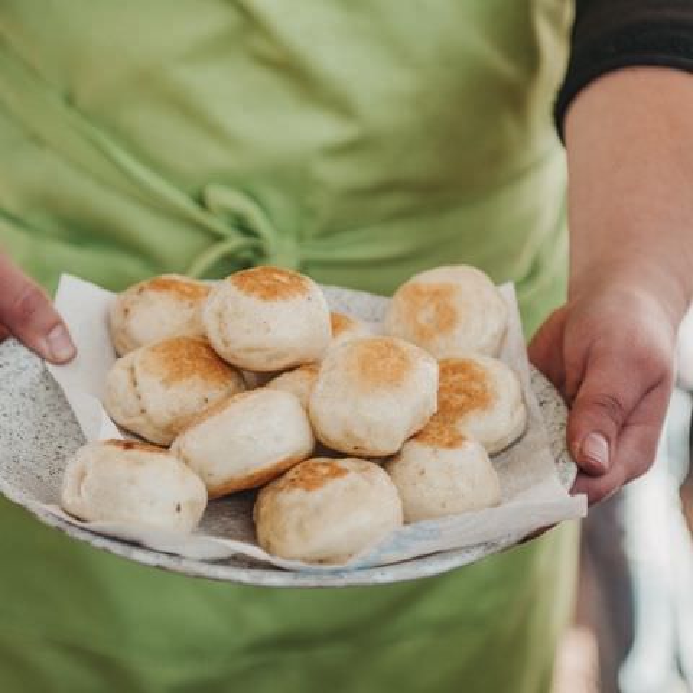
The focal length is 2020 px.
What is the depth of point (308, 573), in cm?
90.9
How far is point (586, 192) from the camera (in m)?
1.214
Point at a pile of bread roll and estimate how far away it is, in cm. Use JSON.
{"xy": [301, 409], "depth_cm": 101.3}
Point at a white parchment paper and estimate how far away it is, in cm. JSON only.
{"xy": [233, 513], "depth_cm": 100.1}
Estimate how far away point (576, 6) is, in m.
1.263
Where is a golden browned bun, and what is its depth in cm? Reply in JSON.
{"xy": [327, 510], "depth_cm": 95.4}
